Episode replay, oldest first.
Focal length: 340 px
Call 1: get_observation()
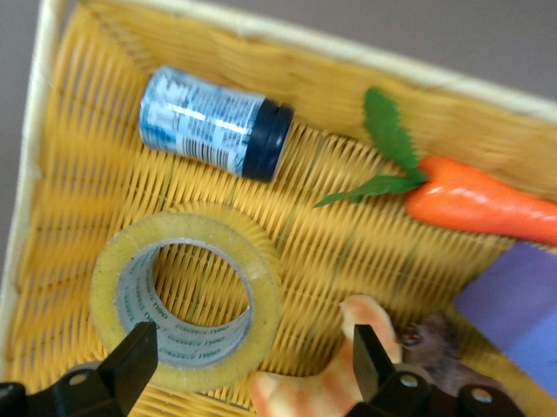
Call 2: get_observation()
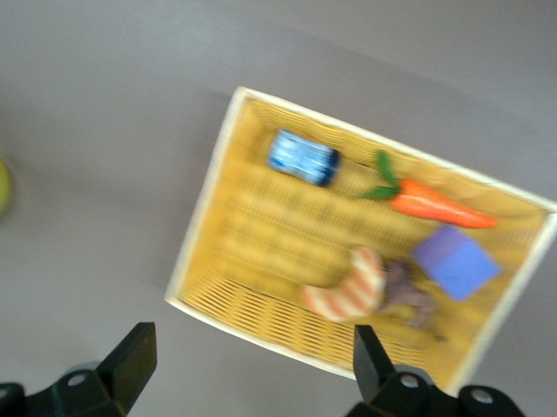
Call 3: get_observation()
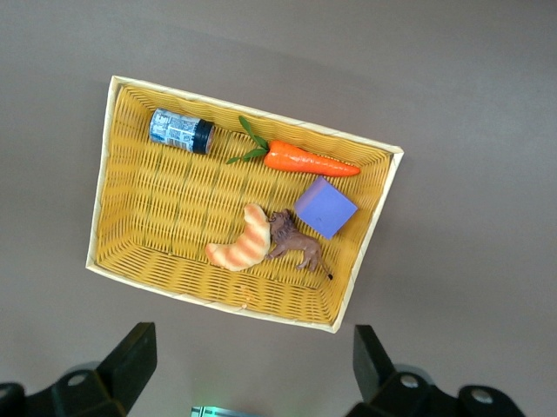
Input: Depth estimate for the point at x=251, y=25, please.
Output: ~46.7 cm
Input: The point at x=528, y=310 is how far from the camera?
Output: ~57.4 cm
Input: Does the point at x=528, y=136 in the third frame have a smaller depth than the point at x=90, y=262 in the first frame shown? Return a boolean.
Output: false
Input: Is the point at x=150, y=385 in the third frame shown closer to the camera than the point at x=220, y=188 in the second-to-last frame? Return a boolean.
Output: false
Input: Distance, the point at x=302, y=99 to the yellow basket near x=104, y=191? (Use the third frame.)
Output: ~30.9 cm
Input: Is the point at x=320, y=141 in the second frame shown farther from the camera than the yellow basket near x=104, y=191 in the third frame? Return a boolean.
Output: false
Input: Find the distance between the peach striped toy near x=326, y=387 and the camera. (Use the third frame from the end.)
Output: ~22.5 cm
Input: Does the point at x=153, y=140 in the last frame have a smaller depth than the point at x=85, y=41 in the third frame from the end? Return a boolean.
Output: false
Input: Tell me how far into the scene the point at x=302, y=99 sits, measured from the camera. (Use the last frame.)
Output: ~49.0 cm
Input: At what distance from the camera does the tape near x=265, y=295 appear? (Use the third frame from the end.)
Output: ~19.3 cm
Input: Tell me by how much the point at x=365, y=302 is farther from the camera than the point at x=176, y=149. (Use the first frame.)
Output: ~3.6 cm
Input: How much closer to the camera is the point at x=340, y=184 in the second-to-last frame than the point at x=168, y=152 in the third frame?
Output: 6.9 cm
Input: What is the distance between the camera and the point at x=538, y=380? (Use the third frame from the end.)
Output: ~17.9 cm
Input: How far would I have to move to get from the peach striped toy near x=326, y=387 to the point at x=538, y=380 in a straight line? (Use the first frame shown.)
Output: ~12.0 cm
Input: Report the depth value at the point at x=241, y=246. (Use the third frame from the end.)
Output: ~18.9 cm
